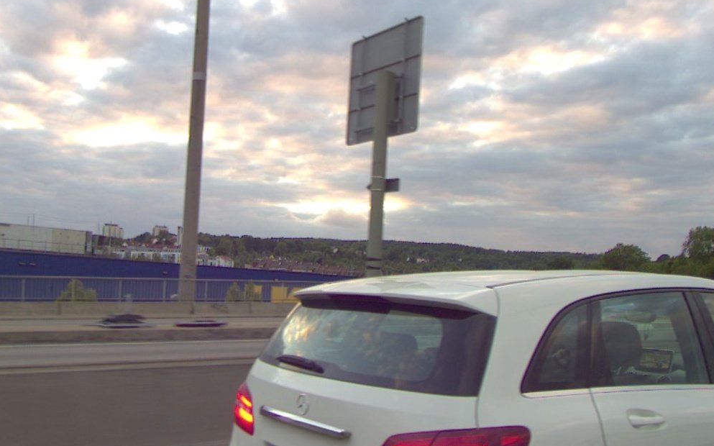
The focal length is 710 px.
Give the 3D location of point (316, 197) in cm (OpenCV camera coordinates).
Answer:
(-13, -8, 225)

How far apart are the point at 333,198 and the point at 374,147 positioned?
1791 centimetres

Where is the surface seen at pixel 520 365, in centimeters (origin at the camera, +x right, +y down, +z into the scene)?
(59, 51, 268)

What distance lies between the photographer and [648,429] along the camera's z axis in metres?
2.96

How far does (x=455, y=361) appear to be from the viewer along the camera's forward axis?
8.44ft

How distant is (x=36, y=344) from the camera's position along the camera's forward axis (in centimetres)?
1280

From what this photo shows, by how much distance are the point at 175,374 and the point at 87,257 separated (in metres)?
70.0

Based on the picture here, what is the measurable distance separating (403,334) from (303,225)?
48 centimetres

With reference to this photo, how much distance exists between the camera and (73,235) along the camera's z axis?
2637 inches

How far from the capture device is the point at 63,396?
4838 mm

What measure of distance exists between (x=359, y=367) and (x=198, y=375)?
1.63ft

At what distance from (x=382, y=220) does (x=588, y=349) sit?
17029 mm

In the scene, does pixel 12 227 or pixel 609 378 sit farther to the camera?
pixel 12 227

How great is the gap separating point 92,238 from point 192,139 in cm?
4152

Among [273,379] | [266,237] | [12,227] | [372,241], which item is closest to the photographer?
[273,379]

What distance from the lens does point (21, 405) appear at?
4681 millimetres

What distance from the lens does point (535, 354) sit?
2784 millimetres

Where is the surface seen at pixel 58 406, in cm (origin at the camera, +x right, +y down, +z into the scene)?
(-217, 127, 483)

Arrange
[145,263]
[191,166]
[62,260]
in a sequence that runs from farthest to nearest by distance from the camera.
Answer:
[145,263] → [62,260] → [191,166]

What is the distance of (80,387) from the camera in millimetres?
4970

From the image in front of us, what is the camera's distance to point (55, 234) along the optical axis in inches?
2592

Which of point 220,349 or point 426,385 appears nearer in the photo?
point 220,349

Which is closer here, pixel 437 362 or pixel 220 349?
pixel 220 349
